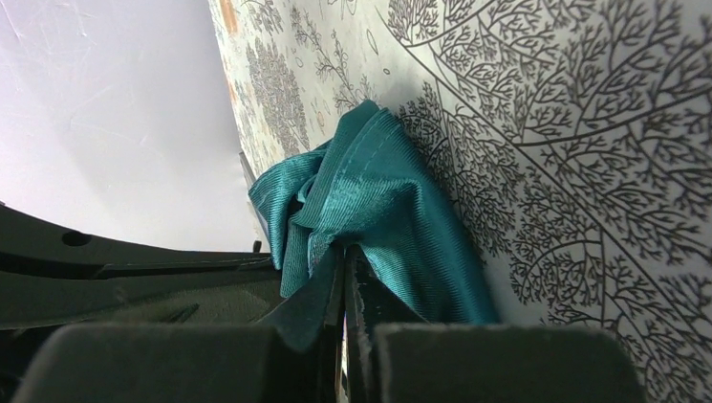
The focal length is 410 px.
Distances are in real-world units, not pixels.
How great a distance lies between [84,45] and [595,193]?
0.590 metres

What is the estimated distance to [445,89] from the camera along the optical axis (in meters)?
0.100

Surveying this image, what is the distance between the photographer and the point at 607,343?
0.034 m

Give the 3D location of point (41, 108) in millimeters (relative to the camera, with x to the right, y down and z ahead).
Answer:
(-397, -117, 507)

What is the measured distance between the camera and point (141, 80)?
0.540 meters

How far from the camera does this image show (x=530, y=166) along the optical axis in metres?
0.081

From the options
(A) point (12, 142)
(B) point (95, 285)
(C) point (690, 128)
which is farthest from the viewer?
(A) point (12, 142)

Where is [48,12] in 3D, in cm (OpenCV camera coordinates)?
(-34.9, -21.4, 45.5)

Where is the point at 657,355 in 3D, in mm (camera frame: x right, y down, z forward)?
(49, 25, 68)

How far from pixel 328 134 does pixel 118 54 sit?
451mm

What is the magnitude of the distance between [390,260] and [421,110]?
4.4 centimetres

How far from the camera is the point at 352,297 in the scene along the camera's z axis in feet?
0.309

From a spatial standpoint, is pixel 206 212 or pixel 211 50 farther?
pixel 206 212

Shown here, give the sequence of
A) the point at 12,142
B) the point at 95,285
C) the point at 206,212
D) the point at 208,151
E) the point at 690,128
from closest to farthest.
the point at 690,128
the point at 95,285
the point at 12,142
the point at 208,151
the point at 206,212

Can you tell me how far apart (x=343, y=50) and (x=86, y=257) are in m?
0.118

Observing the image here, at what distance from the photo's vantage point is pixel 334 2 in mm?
145

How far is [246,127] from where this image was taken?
0.497 meters

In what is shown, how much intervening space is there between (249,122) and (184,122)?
0.211 m

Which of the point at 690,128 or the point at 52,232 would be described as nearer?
the point at 690,128

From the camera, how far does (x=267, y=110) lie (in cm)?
32.5

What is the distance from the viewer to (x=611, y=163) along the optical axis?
6.5 centimetres

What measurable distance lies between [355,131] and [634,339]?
86 mm

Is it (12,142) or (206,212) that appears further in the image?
(206,212)
